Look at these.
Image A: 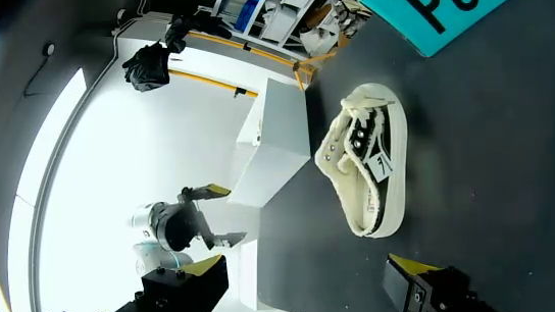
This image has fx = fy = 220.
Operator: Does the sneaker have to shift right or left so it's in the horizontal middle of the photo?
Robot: left
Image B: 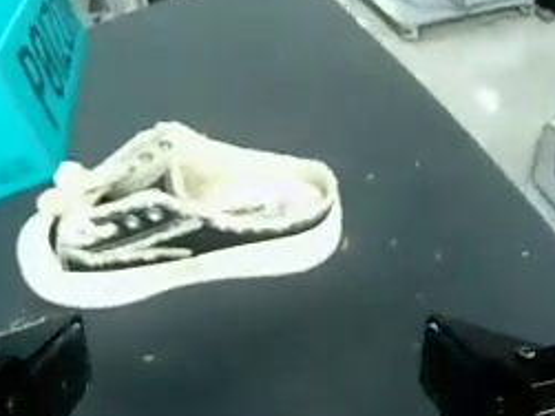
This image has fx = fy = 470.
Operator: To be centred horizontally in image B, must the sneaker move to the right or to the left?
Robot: right
